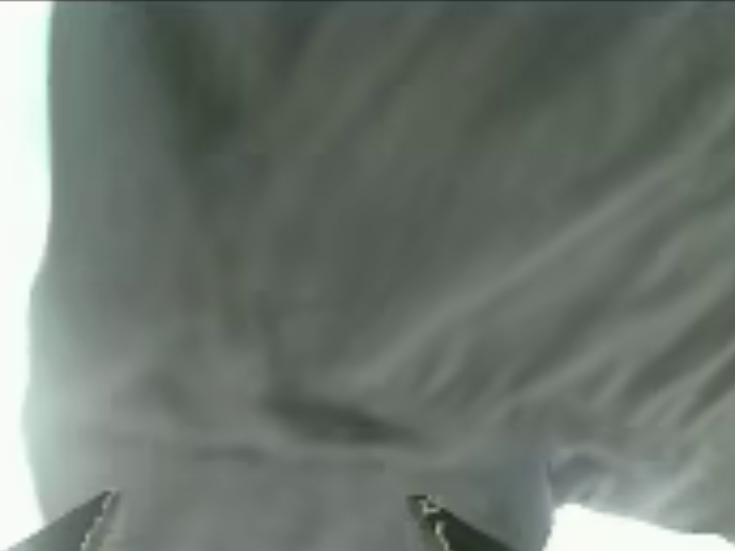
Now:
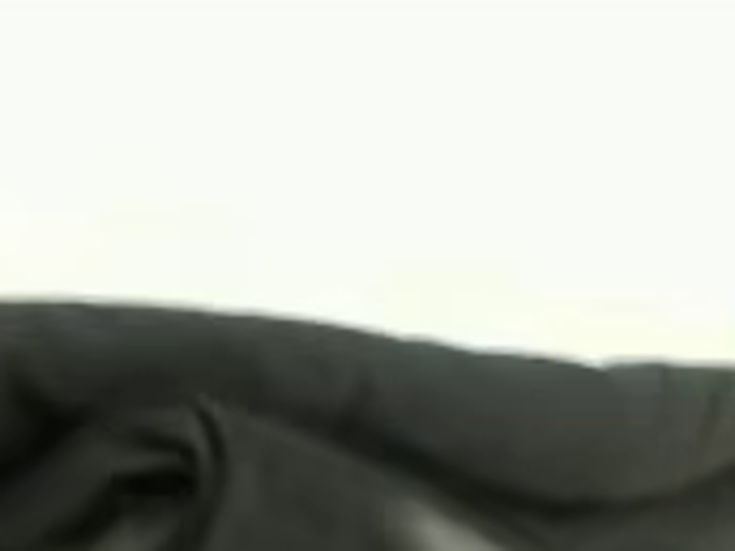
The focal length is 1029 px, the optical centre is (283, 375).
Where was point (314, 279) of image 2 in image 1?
out of view
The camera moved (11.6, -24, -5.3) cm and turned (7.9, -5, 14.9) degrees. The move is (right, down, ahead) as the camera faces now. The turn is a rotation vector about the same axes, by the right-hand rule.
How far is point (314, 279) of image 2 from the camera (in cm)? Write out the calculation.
Match in image 1: out of view, so can't triangulate
Depth by eye ≈ 23.7 cm
